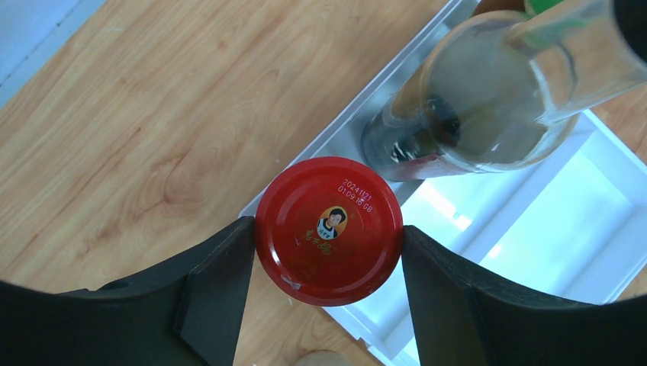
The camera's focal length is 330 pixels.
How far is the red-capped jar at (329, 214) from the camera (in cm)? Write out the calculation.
Real size ≈ 6.4 cm
Edges: (329, 157), (329, 306)
Size in the image = 306 - 157 = 149 px
Distance from the camera = focal length × real size / size in the image = 330 × 6.4 / 149 = 14.2 cm
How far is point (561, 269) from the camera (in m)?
0.310
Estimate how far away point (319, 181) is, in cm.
14.3
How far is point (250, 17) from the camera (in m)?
0.292
